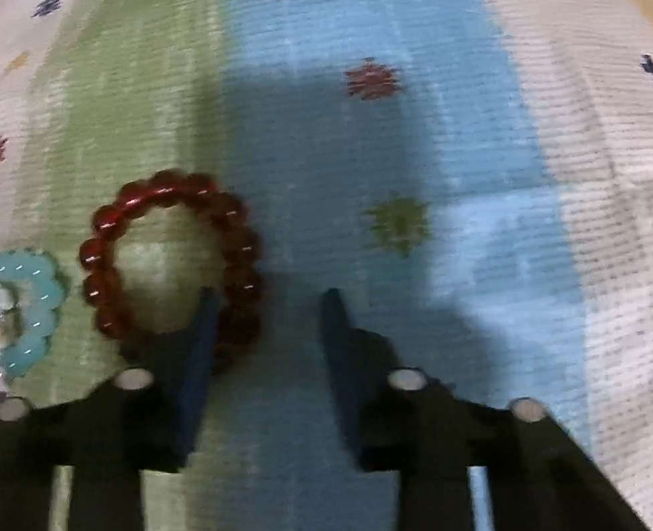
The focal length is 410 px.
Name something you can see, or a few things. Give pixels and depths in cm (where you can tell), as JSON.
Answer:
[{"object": "light blue bracelet", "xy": [43, 307]}, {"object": "striped cloth", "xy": [473, 105], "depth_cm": 13.9}]

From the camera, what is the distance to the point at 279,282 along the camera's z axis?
13.0 cm

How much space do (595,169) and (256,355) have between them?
0.452ft

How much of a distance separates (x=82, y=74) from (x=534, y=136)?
20.6 cm

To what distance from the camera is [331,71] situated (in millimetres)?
148

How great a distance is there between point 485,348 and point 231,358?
0.08m

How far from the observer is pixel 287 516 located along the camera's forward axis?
4.36 inches

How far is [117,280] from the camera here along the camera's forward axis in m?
0.13

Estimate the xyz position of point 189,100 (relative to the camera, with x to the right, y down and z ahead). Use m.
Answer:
(-0.055, -0.066, 0.151)

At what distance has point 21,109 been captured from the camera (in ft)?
0.52

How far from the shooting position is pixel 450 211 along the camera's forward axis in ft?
0.43

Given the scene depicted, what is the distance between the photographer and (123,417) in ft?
0.22

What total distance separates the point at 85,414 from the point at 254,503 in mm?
69

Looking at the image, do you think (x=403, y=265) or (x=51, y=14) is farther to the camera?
(x=51, y=14)

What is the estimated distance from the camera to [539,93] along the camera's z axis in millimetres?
137

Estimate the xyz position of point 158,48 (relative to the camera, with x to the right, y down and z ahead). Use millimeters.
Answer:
(-77, -100, 160)

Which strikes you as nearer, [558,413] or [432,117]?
[558,413]

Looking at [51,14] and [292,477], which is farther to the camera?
[51,14]
